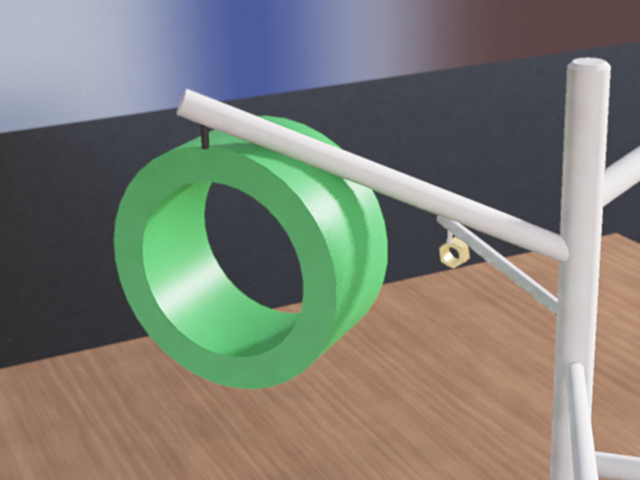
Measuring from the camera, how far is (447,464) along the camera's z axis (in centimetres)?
89.1

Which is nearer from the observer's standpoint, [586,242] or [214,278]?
[586,242]

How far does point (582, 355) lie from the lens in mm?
514

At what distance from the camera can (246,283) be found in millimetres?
3261

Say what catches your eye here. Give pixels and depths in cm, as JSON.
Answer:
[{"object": "nut", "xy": [460, 247], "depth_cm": 60.2}]

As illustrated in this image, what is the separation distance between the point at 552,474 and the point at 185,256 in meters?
0.19

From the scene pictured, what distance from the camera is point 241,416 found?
96.9 centimetres

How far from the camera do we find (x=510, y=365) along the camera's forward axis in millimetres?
1039

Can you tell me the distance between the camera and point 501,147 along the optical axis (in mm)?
4392

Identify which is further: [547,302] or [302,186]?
[547,302]

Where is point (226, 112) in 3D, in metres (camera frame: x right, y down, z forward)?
(-0.036, -0.049, 0.460)

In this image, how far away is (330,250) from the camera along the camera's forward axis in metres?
0.46

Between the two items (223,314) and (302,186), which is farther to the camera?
(223,314)

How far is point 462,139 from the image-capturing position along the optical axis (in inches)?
177.39

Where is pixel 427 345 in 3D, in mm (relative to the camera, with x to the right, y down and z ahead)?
(97, 95, 1081)

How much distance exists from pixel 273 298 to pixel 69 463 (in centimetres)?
225.1

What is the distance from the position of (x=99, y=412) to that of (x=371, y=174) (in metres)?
0.57

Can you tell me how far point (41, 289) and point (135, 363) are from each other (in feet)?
7.48
